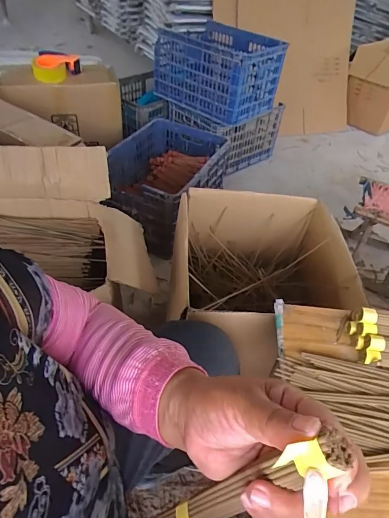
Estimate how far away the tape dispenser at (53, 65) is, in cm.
142.5
